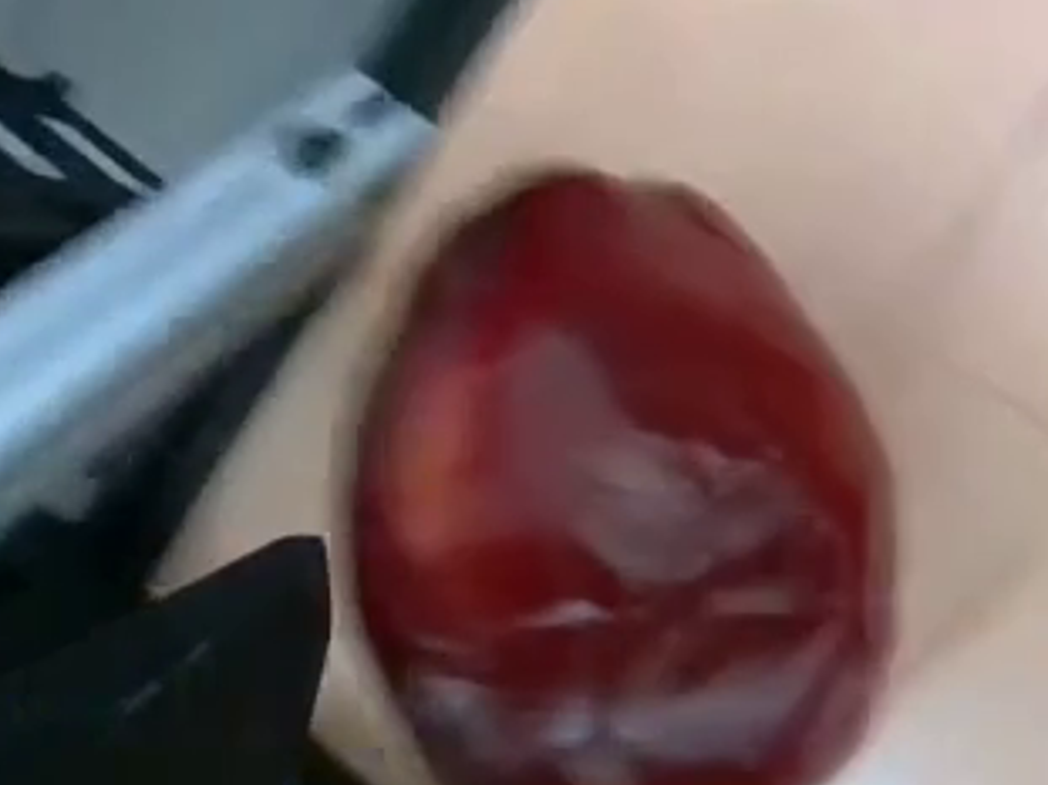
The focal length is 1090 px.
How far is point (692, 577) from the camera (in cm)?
11.9
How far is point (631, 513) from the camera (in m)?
0.12
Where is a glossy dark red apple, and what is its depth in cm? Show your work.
Pixel: (625, 480)
Edges: (352, 507), (887, 507)
Size in pixels = 887 - 352 = 535 px
Physical size ~ 6.4 cm
Depth = focal length * physical size / size in pixels = 1090 * 6.4 / 535 = 13.0 cm
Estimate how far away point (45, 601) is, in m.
0.20
